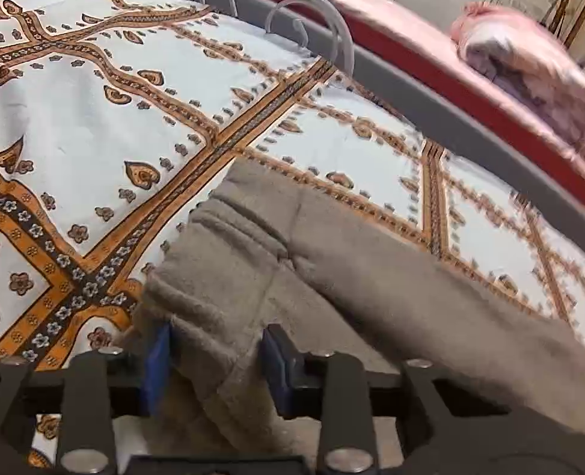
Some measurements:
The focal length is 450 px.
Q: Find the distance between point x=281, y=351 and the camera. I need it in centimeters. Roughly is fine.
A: 13 centimeters
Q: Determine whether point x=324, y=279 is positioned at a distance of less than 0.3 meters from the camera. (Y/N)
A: Y
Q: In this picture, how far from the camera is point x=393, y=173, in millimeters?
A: 464 millimeters
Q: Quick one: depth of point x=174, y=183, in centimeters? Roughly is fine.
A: 29 centimeters
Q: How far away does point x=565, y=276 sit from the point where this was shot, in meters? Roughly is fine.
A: 0.54 meters
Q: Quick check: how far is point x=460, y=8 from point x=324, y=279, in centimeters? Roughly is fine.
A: 394 centimeters
